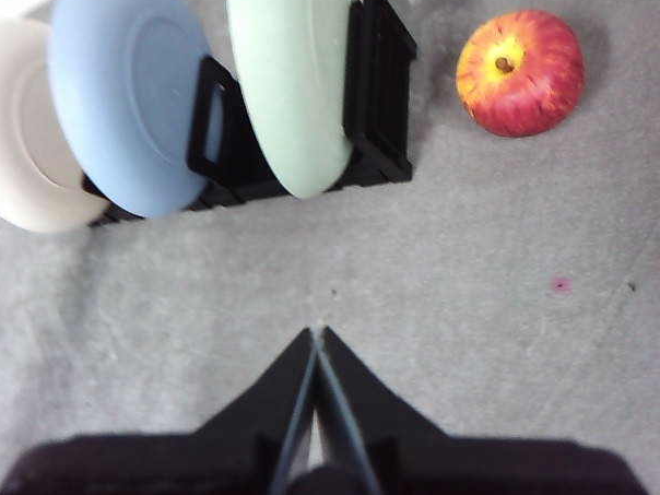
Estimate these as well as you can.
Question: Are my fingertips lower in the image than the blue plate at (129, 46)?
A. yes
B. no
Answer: A

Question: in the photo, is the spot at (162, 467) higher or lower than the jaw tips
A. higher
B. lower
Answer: B

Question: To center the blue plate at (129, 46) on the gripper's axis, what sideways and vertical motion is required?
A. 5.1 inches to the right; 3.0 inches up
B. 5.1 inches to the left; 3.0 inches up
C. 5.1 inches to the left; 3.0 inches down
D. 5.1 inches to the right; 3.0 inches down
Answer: B

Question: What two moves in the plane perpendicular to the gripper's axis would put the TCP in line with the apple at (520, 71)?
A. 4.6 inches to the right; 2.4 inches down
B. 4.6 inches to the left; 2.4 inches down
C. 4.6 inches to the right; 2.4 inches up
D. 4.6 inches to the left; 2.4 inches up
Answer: C

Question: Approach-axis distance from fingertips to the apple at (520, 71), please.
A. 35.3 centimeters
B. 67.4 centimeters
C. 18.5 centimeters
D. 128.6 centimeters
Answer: C

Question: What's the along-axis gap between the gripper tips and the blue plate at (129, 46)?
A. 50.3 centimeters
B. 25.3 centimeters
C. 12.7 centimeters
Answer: B

